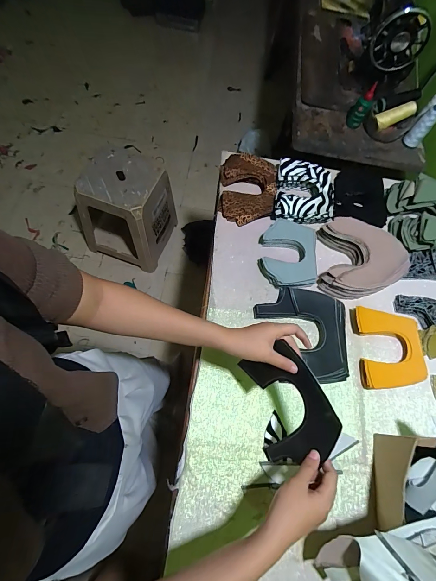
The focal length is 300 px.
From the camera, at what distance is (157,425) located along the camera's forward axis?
3.539 feet

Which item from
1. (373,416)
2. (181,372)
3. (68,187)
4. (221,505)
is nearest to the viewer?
(221,505)

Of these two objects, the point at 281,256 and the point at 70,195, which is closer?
the point at 281,256

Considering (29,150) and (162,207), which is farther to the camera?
(29,150)

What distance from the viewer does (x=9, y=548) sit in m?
0.209

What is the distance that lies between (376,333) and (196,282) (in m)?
0.895

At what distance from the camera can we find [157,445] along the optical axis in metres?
1.044

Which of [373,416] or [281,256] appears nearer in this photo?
[373,416]

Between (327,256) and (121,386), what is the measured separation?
0.516 meters

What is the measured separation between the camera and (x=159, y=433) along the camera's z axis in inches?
41.83

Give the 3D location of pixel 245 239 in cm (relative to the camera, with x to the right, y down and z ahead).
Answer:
(6.3, -11.8, 69.6)

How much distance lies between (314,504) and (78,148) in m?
1.745

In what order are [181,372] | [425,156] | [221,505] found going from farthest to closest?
1. [181,372]
2. [425,156]
3. [221,505]

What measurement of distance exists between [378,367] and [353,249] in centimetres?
25.8

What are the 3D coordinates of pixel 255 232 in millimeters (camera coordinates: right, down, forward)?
(88, -137, 703)

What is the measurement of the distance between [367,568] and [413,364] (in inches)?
13.67

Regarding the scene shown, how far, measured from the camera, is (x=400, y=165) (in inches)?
33.47

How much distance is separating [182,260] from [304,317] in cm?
92.1

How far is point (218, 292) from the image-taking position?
0.626 m

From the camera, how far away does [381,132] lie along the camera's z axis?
2.707 ft

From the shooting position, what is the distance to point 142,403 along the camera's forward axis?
56.9 centimetres

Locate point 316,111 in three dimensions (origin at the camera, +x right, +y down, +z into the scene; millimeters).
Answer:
(285, -518, 866)

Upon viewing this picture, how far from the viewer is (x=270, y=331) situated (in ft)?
1.467
